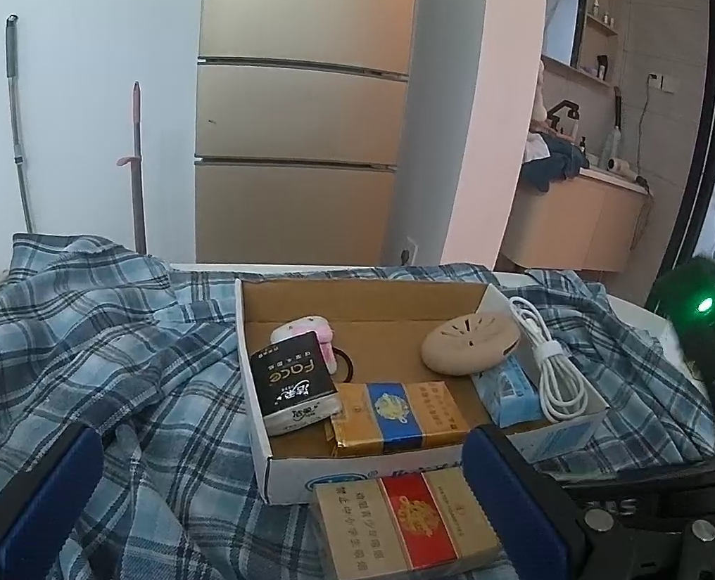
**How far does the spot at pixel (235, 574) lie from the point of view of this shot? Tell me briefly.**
0.155 m, roughly.

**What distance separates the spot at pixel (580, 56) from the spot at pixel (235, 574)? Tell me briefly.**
Roughly 2.258 m.

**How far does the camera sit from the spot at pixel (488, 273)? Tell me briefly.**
Maybe 0.535 m.

